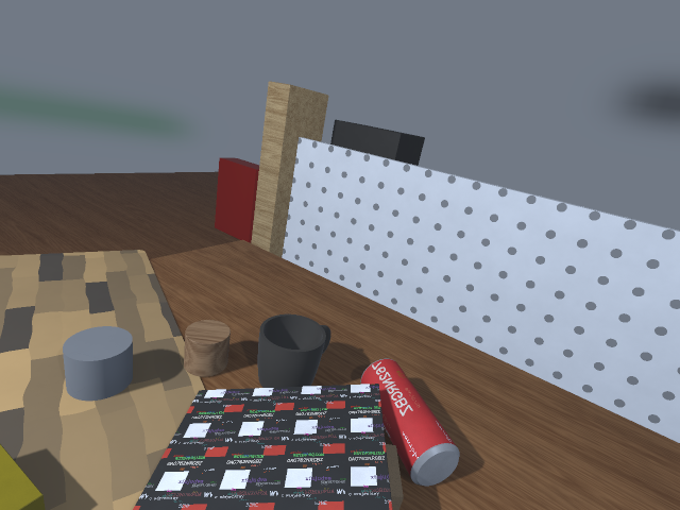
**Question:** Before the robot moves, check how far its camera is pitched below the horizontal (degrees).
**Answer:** 20

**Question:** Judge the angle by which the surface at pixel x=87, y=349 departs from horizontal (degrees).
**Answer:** 0

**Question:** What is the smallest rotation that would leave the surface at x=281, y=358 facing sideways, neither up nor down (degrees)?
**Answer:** 2

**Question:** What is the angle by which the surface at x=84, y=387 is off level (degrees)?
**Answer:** 90

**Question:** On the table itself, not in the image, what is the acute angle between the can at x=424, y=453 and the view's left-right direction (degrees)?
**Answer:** 71

